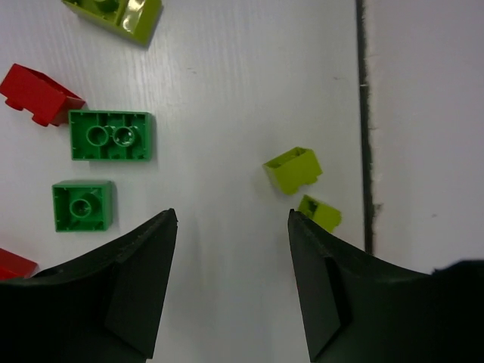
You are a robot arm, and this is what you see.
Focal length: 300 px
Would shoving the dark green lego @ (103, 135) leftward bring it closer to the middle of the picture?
No.
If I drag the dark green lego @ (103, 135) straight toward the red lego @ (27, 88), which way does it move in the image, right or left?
Left.
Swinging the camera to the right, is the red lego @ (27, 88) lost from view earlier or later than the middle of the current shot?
Earlier.
